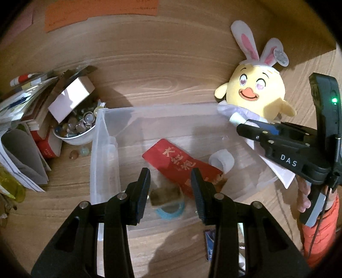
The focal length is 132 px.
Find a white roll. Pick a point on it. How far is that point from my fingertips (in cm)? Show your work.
Where the fingertips would meet: at (170, 172), depth ≈ 13.1 cm
White roll: at (221, 160), depth ≈ 19.1 cm
Forward = object depth - fingertip depth = 19.1 - 13.1 = 6.0 cm
Right of the fingertips ≈ 7.8 cm
Down from the fingertips ≈ 0.0 cm
Total distance = √(forward² + right² + down²) = √(6.0² + 7.8² + 0.0²) = 9.8 cm
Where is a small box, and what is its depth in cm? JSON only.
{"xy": [71, 98], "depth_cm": 14.5}
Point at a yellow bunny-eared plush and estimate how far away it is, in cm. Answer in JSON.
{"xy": [254, 93], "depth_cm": 22.6}
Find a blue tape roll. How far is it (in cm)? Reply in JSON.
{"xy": [168, 210], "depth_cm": 15.1}
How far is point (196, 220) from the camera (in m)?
0.159
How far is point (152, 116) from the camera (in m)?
0.198
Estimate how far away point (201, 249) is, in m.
0.129
